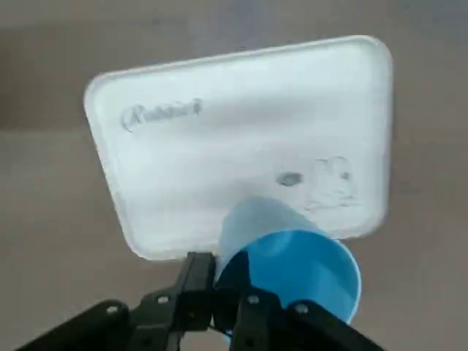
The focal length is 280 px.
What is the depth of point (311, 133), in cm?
30.9
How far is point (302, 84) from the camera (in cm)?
29.1
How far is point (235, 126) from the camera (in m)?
0.31
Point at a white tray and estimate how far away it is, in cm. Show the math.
Location: (195, 137)
Edges: (105, 173), (390, 130)
Apparent span = sqrt((390 - 105)^2 + (173 - 130)^2) = 288 px
Real span ≈ 32.4 cm
Depth = focal length * real span / apparent span = 280 * 32.4 / 288 = 31.5 cm
